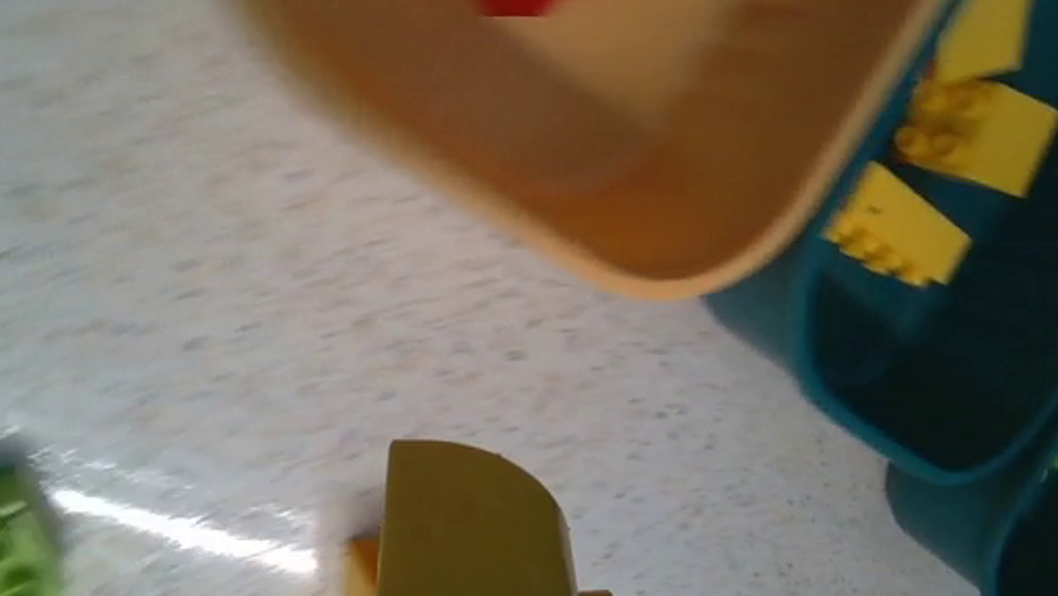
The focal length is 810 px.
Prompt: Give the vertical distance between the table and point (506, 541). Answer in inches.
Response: Its height is 6.1 inches.

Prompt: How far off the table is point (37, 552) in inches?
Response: It's 0.8 inches up.

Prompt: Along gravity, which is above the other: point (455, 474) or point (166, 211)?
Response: It's point (455, 474).

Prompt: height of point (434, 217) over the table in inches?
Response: It's 0.0 inches up.

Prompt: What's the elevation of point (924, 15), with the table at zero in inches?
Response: It's 2.6 inches up.

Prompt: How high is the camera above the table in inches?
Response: It's 8.4 inches up.

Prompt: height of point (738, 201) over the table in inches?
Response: Its height is 1.8 inches.

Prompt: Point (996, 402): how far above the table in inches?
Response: It's 2.0 inches up.

